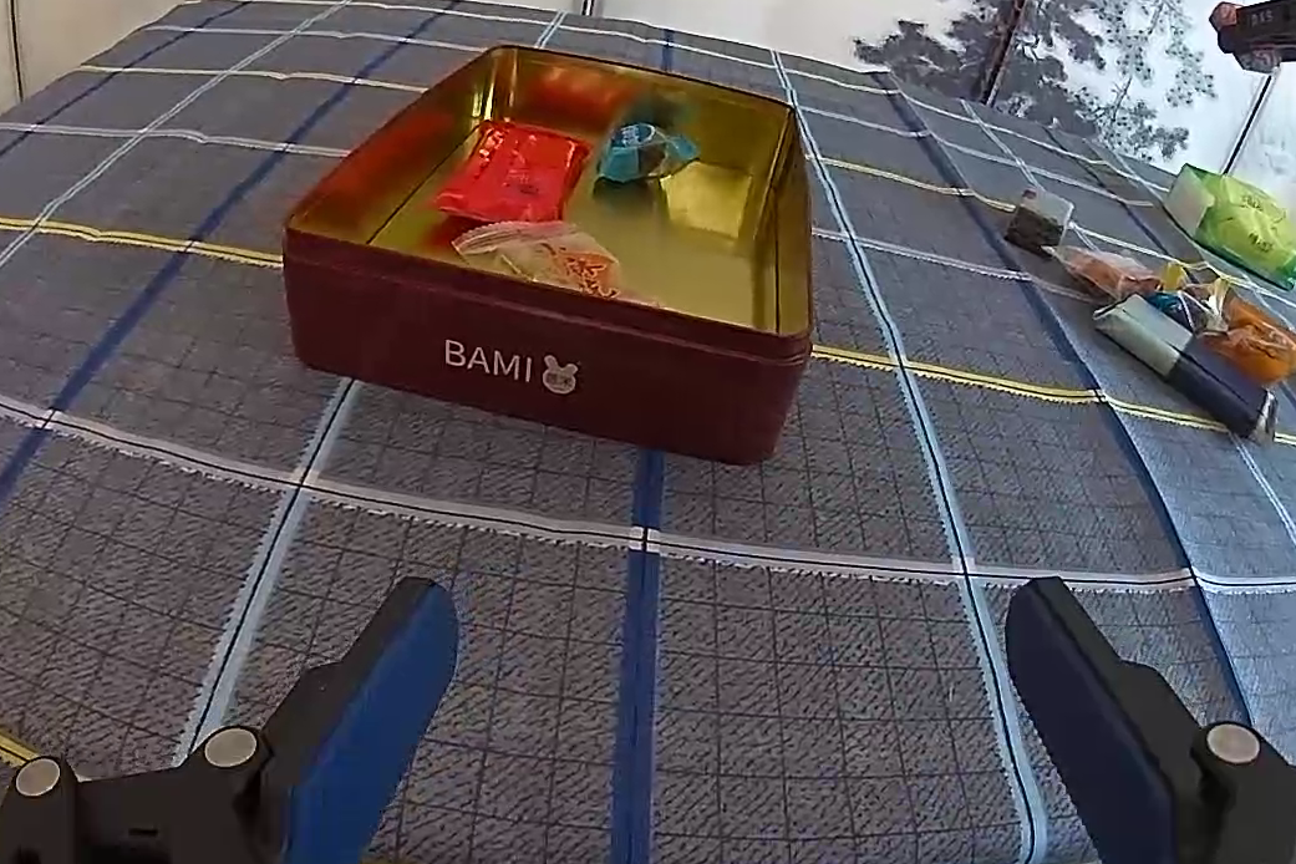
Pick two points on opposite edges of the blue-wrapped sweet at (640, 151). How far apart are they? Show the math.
Actual size ≈ 5.0 cm
Endpoints: (600, 160), (693, 141)
Size in pixels = √((693 − 600)² + (160 − 141)²) = 95 px
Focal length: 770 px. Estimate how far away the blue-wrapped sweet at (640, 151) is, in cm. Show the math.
Depth = focal length × actual size / size in pixels = 770 × 5.0 / 95 = 40.5 cm
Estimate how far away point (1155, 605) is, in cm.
24.4
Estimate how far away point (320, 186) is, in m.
0.23
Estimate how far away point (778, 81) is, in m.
0.63
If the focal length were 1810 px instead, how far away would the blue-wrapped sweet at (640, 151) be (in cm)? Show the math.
Depth = focal length × actual size / size in pixels = 1810 × 5.0 / 95 = 95.3 cm
